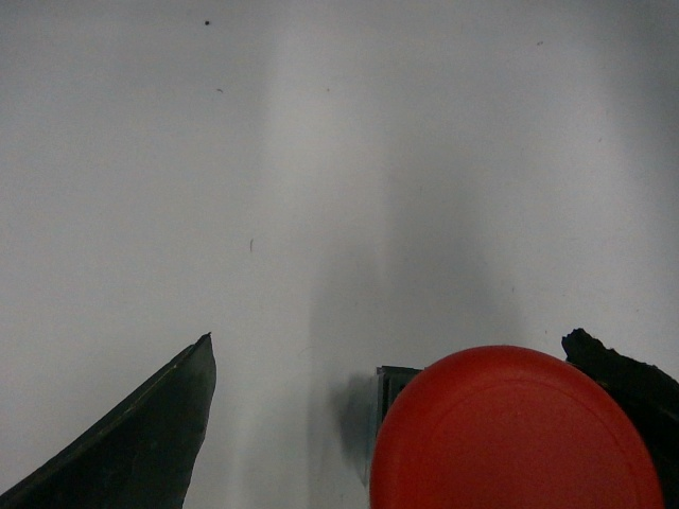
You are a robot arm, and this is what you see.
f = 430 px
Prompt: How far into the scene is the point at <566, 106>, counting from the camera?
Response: 16 cm

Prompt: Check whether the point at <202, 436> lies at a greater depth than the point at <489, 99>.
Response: no

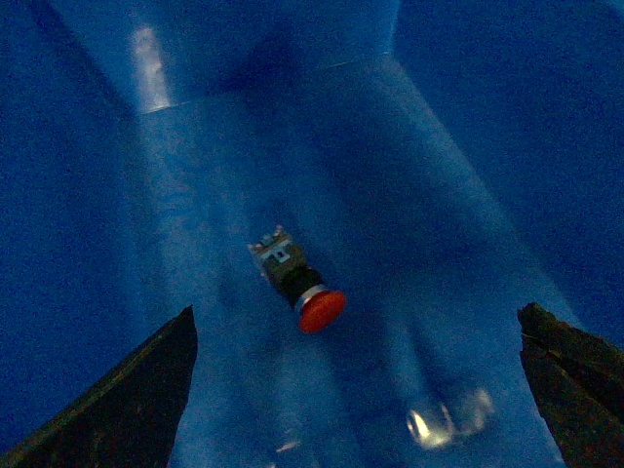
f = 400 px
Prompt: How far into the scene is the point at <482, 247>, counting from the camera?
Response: 32 cm

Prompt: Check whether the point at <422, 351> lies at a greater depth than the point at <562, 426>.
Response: yes

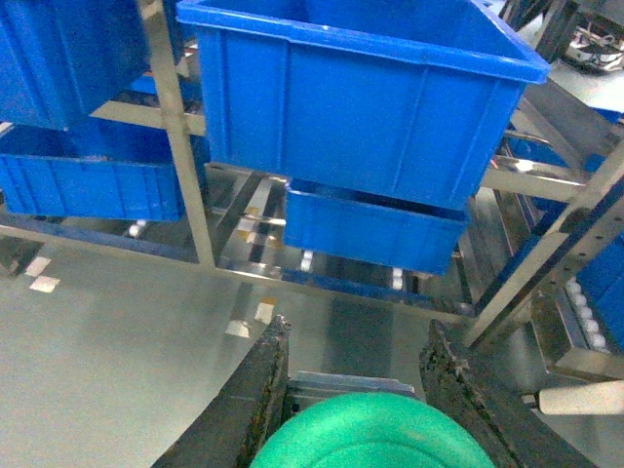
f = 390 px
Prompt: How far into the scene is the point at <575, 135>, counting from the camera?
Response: 70 cm

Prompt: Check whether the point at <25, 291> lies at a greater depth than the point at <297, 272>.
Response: yes

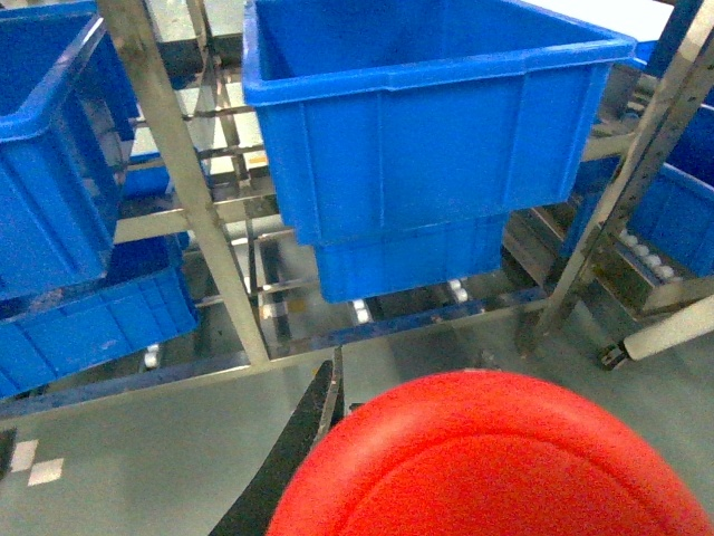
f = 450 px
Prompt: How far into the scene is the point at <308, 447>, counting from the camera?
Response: 7 cm

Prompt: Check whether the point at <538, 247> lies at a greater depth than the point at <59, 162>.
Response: yes

